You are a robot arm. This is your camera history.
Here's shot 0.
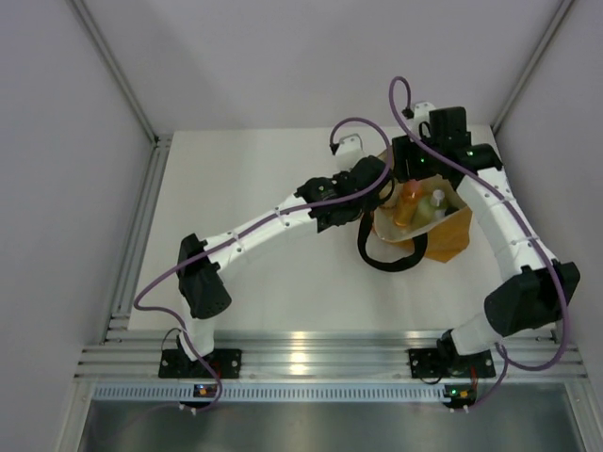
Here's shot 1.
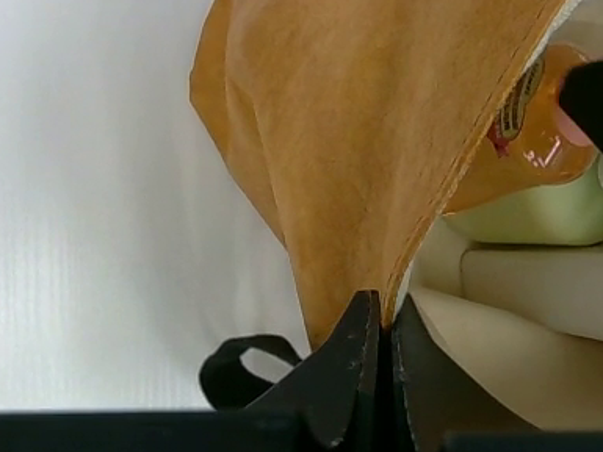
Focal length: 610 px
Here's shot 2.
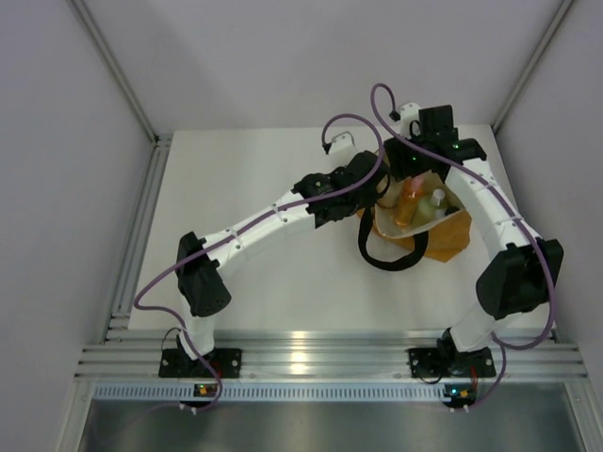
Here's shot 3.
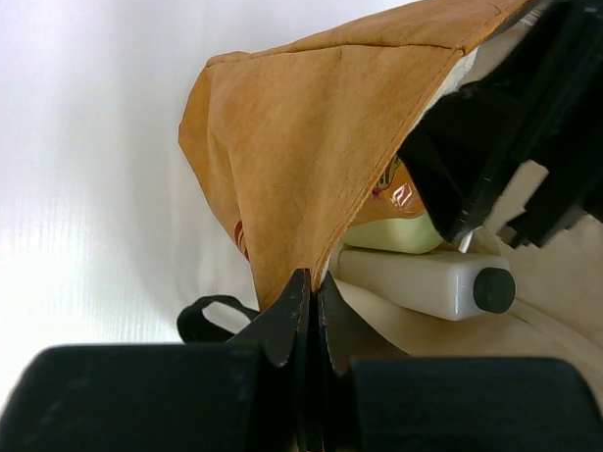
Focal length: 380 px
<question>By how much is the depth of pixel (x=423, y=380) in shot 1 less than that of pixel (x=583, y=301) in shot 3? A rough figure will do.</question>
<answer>0.18 m.</answer>
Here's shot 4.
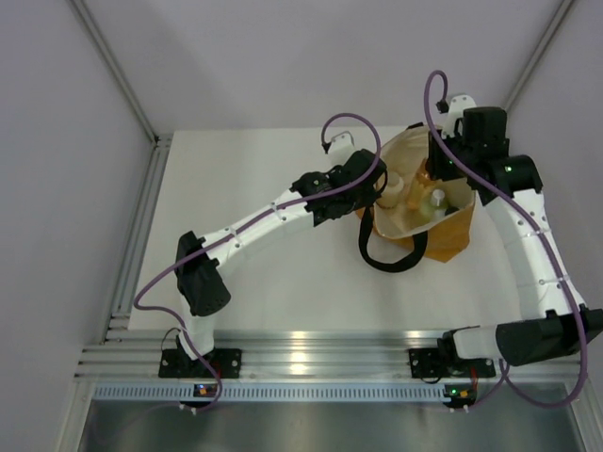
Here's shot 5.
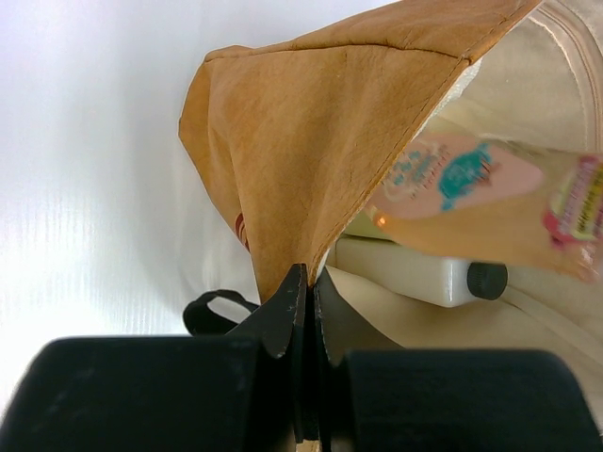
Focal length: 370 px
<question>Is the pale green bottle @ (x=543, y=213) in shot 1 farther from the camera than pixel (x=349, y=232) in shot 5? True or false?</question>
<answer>False.</answer>
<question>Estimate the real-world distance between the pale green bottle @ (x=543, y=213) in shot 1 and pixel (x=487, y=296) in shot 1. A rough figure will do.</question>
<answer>About 0.09 m.</answer>
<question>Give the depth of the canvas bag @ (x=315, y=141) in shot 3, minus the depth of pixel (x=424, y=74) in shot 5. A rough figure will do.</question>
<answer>0.03 m.</answer>
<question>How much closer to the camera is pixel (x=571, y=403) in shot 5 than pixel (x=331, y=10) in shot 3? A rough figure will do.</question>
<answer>0.39 m.</answer>
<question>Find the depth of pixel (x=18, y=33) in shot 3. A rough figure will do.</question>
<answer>About 0.29 m.</answer>
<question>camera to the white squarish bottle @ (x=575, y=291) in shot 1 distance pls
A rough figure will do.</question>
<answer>About 0.31 m.</answer>
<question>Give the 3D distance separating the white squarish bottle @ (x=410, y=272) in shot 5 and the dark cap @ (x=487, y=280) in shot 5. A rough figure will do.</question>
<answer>About 0.06 m.</answer>
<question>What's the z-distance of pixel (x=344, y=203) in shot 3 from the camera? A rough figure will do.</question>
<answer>About 0.11 m.</answer>
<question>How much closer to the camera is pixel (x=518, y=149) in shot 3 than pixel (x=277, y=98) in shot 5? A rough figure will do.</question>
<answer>0.05 m.</answer>
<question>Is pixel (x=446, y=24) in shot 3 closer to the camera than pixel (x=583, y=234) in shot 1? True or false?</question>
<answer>True.</answer>
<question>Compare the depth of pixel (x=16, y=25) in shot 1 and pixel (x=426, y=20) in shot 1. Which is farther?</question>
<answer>Pixel (x=16, y=25) in shot 1.</answer>
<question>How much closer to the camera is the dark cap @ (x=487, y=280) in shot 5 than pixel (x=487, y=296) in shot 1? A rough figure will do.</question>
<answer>0.09 m.</answer>
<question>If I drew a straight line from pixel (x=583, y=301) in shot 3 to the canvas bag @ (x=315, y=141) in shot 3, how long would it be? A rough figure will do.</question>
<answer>About 0.26 m.</answer>
